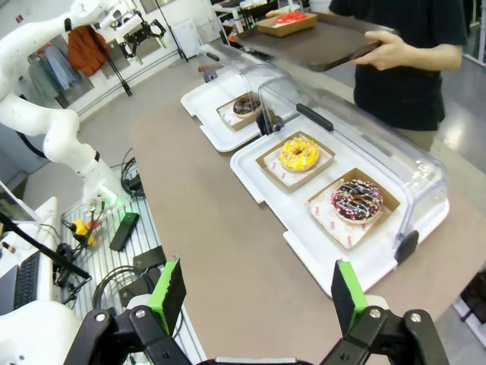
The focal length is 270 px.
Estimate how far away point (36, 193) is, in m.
2.907
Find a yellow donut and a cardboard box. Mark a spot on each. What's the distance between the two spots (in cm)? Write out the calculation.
Yellow donut: at (299, 152), depth ≈ 63.6 cm
Cardboard box: at (314, 171), depth ≈ 59.1 cm
Gap in the image plane ≈ 5.4 cm
Depth gap = 63.6 - 59.1 = 4.5 cm
Distance = √(gap in the image plane² + depth gap²) = √(5.4² + 4.5²) = 7.0 cm
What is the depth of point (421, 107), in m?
0.611
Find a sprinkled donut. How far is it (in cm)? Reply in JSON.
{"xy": [357, 199], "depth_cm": 48.9}
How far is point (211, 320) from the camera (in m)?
0.472
